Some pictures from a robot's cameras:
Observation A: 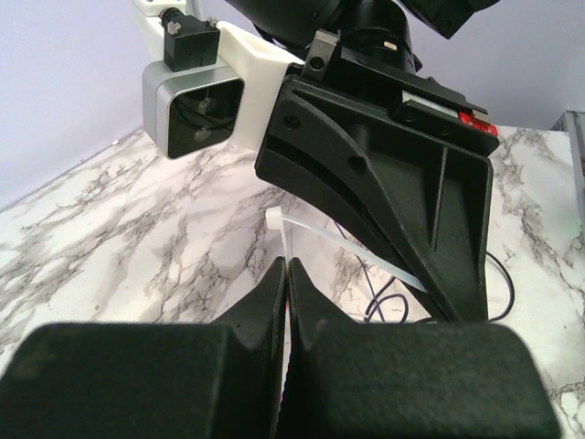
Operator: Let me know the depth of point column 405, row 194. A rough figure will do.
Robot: 16 centimetres
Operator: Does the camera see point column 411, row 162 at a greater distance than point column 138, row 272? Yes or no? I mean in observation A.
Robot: No
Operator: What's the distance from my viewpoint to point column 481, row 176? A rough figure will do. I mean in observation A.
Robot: 16 centimetres
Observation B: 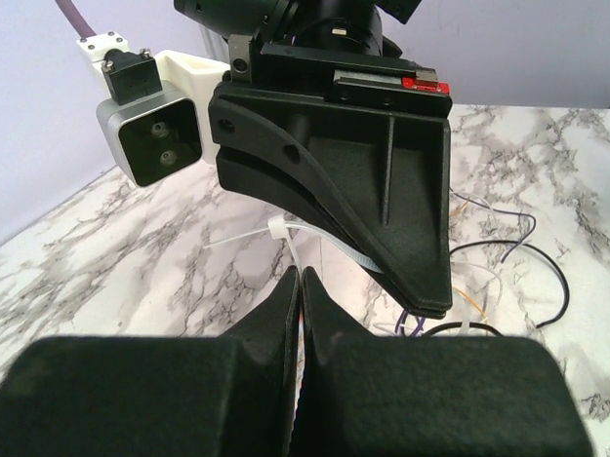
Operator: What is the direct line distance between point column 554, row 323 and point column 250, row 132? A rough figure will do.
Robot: 27 centimetres
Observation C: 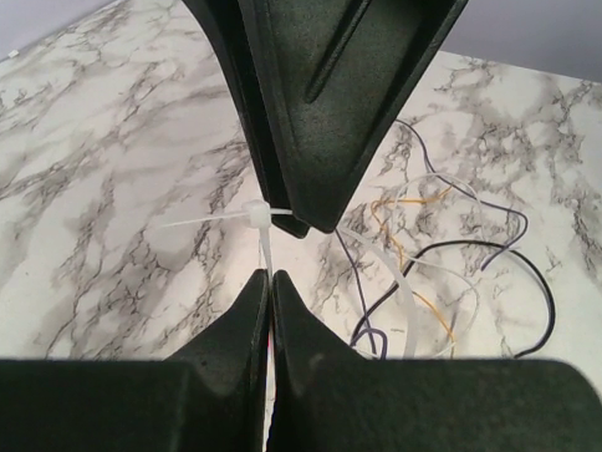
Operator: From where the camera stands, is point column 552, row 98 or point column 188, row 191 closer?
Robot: Point column 188, row 191
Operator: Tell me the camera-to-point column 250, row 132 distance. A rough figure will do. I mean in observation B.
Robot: 16 centimetres
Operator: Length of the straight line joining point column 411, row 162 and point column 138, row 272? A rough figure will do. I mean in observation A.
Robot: 33 centimetres
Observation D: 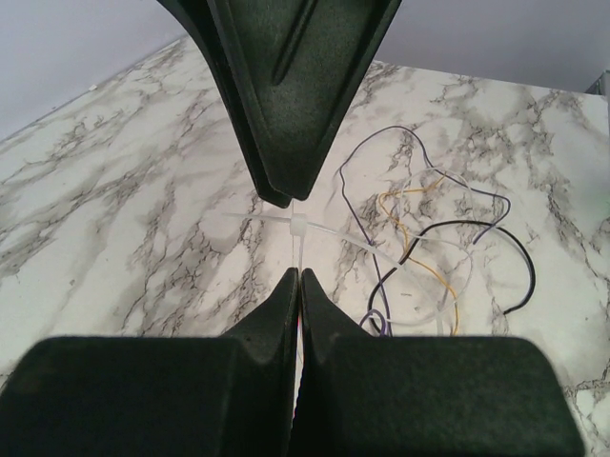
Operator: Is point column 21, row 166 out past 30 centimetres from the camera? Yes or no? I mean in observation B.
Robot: Yes
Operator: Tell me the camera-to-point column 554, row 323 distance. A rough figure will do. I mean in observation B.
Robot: 29 centimetres
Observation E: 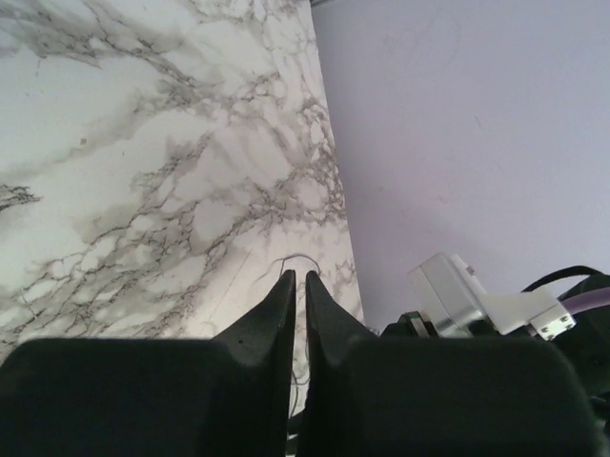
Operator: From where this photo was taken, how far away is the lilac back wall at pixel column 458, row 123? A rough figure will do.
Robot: 70 centimetres
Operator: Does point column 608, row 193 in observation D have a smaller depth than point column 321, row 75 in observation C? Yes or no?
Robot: No
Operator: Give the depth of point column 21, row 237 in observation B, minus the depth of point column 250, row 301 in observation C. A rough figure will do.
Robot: 41 centimetres
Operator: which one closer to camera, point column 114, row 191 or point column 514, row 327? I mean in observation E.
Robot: Point column 514, row 327
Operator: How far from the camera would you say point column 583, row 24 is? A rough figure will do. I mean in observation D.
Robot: 52 centimetres
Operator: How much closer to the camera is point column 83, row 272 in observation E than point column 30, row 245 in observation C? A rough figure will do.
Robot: 10 centimetres
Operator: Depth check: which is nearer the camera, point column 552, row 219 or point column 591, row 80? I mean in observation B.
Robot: Point column 552, row 219
